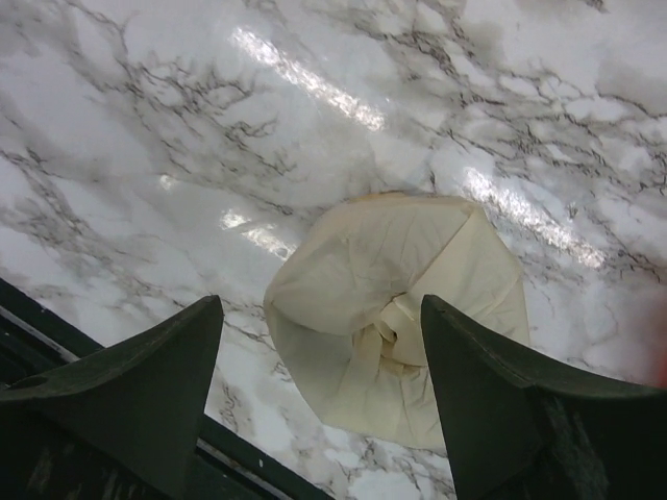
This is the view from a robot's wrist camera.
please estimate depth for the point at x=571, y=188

About 25.6 cm

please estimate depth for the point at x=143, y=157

About 28.3 cm

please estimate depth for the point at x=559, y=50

About 24.2 cm

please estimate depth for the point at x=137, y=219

About 29.2 cm

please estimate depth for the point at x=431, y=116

About 25.7 cm

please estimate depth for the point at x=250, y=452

About 32.3 cm

